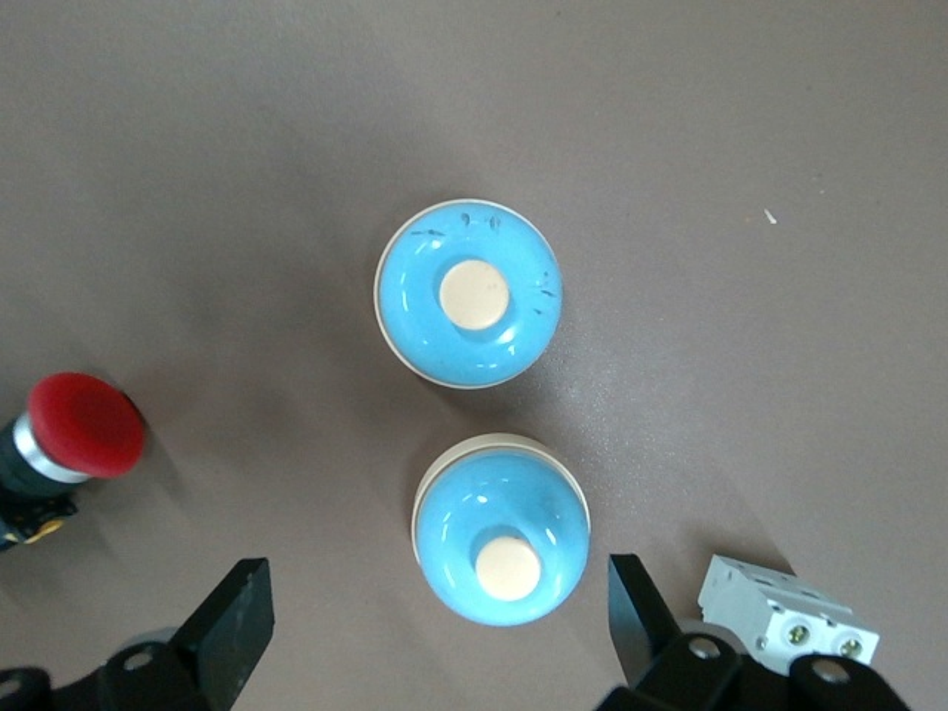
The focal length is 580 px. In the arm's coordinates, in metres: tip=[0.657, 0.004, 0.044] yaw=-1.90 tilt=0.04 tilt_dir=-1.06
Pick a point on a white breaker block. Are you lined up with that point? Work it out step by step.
White breaker block: at (785, 621)
Spot straight below the gripper: (441, 541)
Gap right in the picture ≈ 0.106 m
Gap up in the picture ≈ -0.024 m
Picture right, in the arm's axes = (cos(yaw), sin(yaw)) = (cos(-1.90), sin(-1.90)) = (-0.323, -0.946)
Picture up, in the arm's axes = (-sin(yaw), cos(yaw)) = (0.946, -0.323)
Move = gap right × picture right + gap up × picture up = 0.106 × (-0.323, -0.946) + (-0.024) × (0.946, -0.323) = (-0.057, -0.093) m
Target = tip + move = (0.657, 0.004) + (-0.057, -0.093) = (0.600, -0.089) m
Length of the move = √((-0.057)² + (-0.093)²) = 0.109 m
Lined up (within 0.02 m)? 0.109 ≥ 0.02, so no
